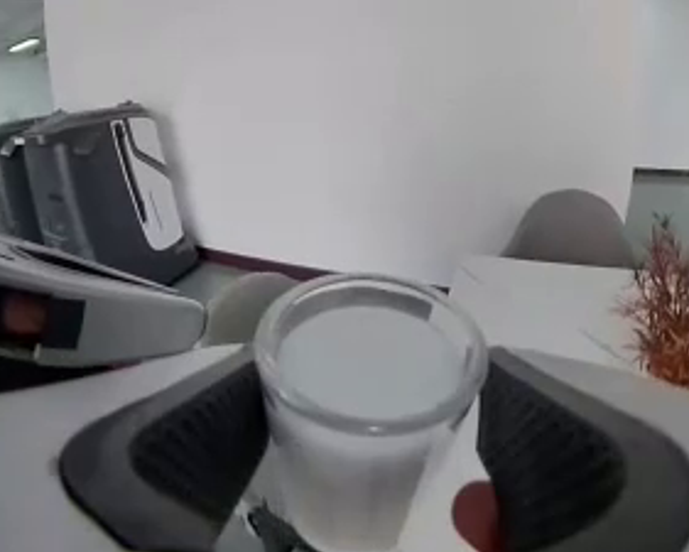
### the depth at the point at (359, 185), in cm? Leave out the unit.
177.2

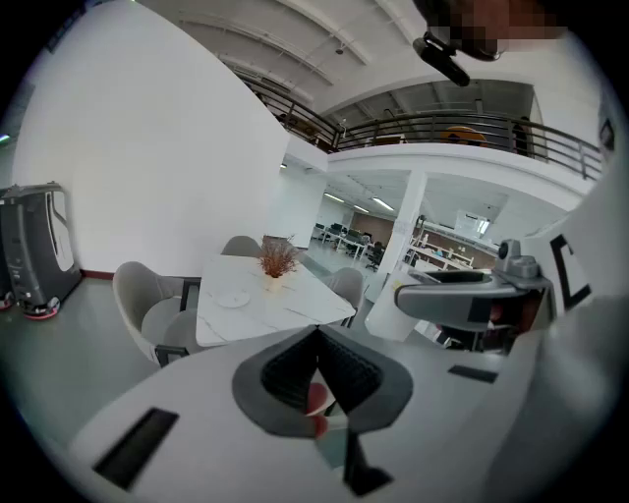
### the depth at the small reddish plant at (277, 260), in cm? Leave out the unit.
64.6

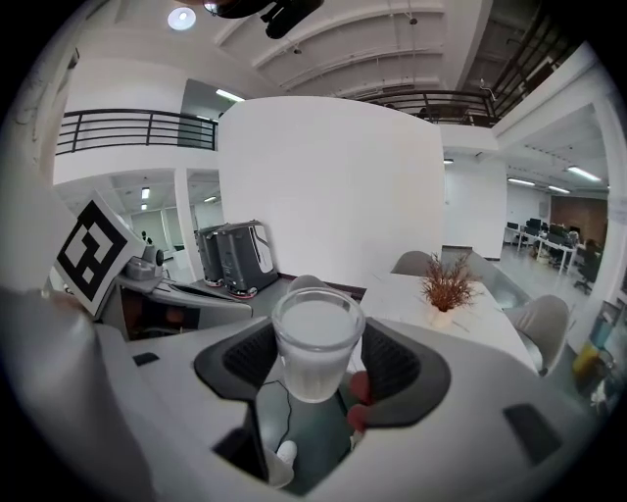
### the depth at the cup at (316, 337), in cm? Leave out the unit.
7.4

